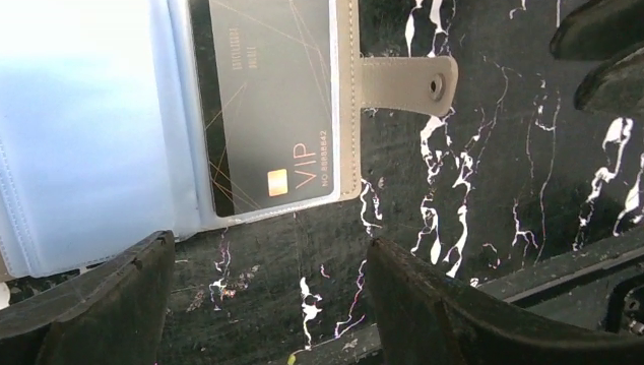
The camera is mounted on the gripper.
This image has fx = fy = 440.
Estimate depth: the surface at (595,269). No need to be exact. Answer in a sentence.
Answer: From the viewpoint of this photo, the surface at (595,269) is 331 millimetres away.
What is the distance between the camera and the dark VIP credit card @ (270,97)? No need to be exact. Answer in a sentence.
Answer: The z-distance from the camera to the dark VIP credit card @ (270,97) is 172 millimetres.
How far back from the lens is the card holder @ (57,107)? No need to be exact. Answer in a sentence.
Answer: The estimated depth of the card holder @ (57,107) from the camera is 132 millimetres.
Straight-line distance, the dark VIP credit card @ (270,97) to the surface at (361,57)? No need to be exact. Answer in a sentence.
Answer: The segment joining the dark VIP credit card @ (270,97) and the surface at (361,57) has a length of 49 millimetres.
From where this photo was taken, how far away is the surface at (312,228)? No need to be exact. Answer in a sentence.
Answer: The surface at (312,228) has a depth from the camera of 211 millimetres.
